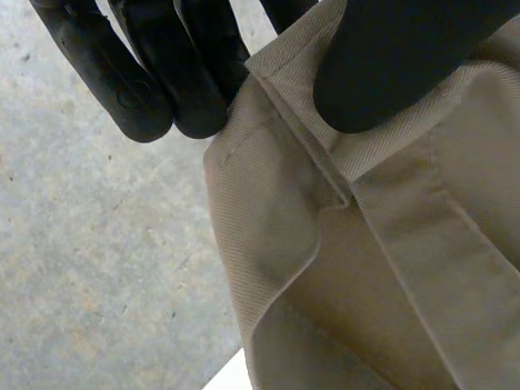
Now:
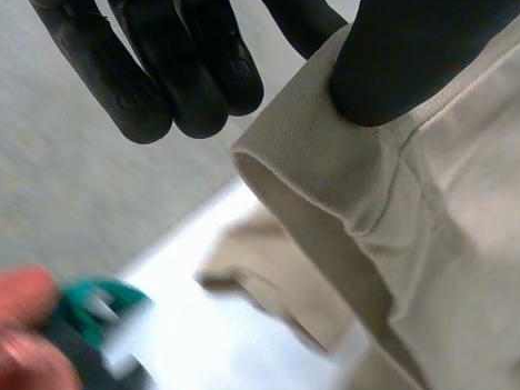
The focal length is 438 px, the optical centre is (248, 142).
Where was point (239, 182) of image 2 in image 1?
hidden
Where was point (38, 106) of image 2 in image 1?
[107, 216]
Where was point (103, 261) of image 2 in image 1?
[183, 373]
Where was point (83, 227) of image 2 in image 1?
[160, 337]
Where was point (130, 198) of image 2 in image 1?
[204, 301]
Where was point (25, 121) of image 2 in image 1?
[95, 233]
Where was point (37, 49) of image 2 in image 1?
[103, 160]
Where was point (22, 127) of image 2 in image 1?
[93, 239]
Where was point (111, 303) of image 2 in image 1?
out of view
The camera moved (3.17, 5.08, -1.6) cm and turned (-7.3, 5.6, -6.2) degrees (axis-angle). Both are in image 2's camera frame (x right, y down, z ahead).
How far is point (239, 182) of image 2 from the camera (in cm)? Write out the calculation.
In image 1: hidden, so can't triangulate
Depth by eye ≈ 70.6 cm
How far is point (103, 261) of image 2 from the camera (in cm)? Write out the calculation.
In image 1: (183, 373)
Lens distortion: small
Corrected for the turn = (183, 373) rotated by (7.3, -5.6, 6.2) degrees = (122, 300)
Parallax in y = 300 - 261 = 39 px
Pixels from centre = 300 - 142 = 158 px
Depth = (focal length * move down - pixels from centre * move ahead) / parallax = (438 * 5.08 - 158 * (-1.6)) / 39 = (2225.04 - (-252.8)) / 39 = 2477.84 / 39 = 63.5 cm
